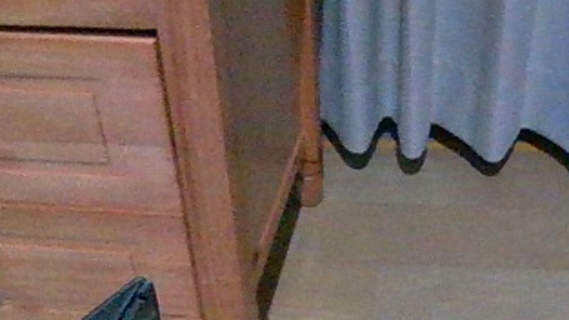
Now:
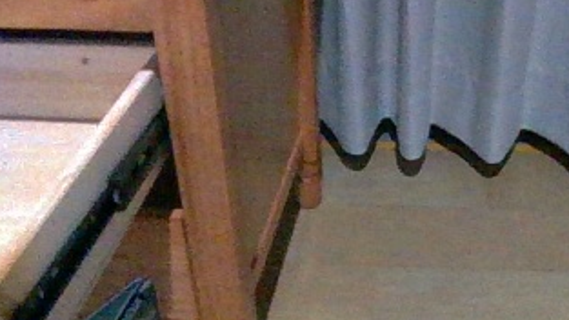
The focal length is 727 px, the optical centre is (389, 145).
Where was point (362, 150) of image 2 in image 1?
[363, 148]
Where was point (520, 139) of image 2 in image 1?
[520, 137]
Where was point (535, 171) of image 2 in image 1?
[535, 170]
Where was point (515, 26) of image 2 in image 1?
[515, 25]
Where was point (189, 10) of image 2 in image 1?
[192, 7]
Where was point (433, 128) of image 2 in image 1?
[433, 126]
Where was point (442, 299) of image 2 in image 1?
[443, 296]
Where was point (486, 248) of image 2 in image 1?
[486, 246]
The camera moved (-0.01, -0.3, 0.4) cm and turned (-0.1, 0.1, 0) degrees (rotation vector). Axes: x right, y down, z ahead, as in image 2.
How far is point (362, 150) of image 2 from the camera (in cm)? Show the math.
Same point in image 1: (363, 148)
Lens distortion: small
Without the rotation = (363, 148) rotated by (0.1, -0.1, 0) degrees = (362, 147)
Disparity in y = 147 - 150 = -3 px, too small to triangulate
Depth ≈ 109.2 cm
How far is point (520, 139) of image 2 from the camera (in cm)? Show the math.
Same point in image 1: (520, 137)
Lens distortion: small
Without the rotation = (520, 137) rotated by (0.1, -0.1, 0) degrees = (519, 136)
Disparity in y = 136 - 139 = -3 px, too small to triangulate
Depth ≈ 117.4 cm
